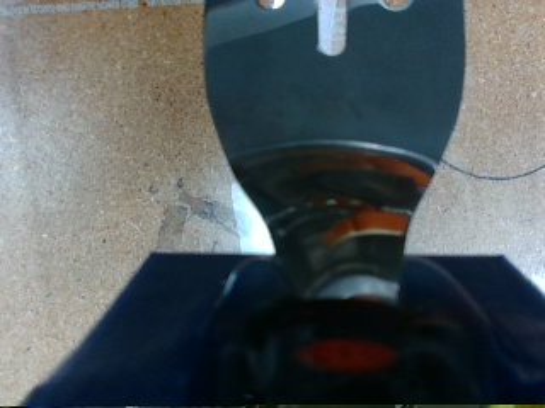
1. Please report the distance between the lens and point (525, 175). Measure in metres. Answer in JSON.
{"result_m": 0.285}
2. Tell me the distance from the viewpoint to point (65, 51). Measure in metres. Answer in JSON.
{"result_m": 0.236}
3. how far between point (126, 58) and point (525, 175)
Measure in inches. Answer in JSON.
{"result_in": 8.5}
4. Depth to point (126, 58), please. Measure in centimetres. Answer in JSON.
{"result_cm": 24.0}
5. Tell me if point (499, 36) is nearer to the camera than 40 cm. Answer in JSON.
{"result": true}
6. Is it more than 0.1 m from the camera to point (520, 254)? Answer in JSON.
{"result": true}
